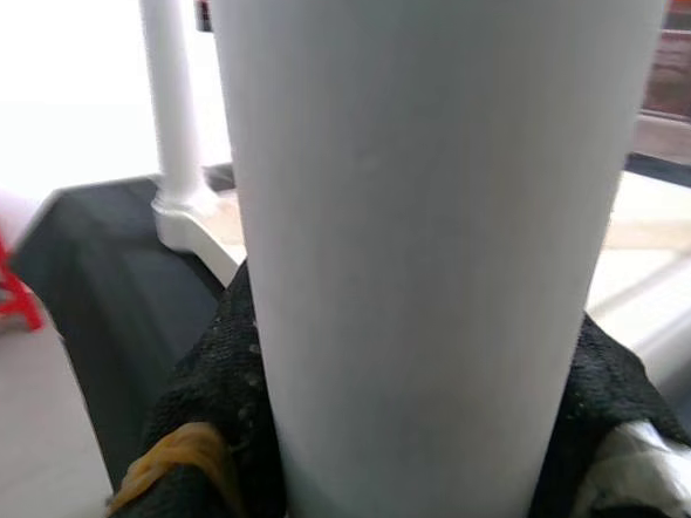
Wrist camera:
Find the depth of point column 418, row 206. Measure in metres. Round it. about 0.05 m
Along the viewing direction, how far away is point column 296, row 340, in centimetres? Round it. about 5 cm
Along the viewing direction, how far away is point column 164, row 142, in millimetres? about 390 mm
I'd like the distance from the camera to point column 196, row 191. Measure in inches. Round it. about 16 in
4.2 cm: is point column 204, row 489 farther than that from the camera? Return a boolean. true
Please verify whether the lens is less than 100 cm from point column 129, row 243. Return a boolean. true
